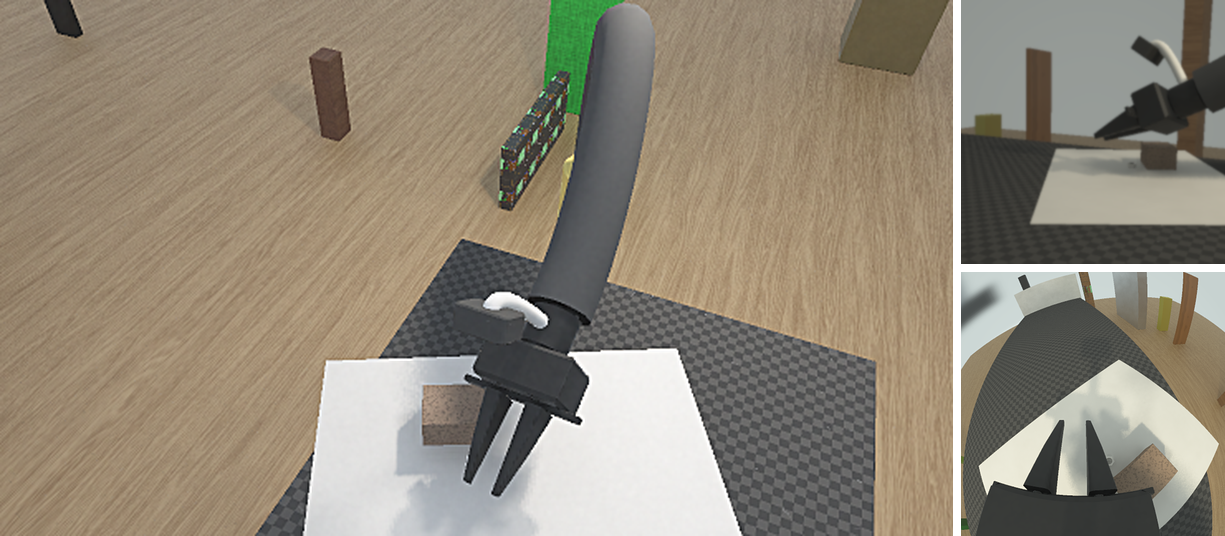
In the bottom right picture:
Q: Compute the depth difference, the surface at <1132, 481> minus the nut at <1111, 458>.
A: -43mm
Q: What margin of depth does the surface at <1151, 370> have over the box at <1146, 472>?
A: 118mm
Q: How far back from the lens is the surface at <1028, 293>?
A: 611mm
